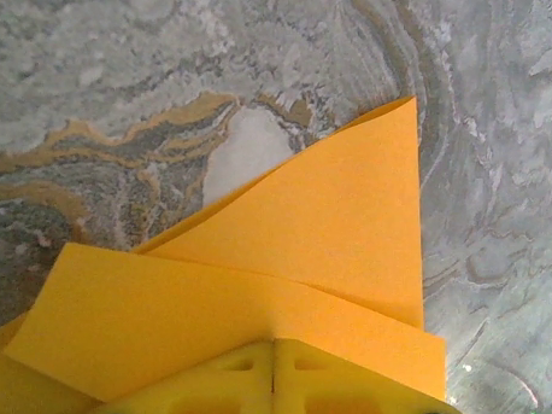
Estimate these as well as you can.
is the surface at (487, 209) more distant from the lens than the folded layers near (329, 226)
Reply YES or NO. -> YES
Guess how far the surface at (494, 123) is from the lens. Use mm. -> It's roughly 136 mm from the lens.
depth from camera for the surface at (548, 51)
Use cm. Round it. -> It's 15 cm away.
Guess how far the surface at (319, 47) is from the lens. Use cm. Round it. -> It's about 8 cm away.
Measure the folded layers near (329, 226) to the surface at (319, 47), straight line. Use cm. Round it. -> Around 3 cm.
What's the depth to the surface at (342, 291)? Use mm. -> About 96 mm.
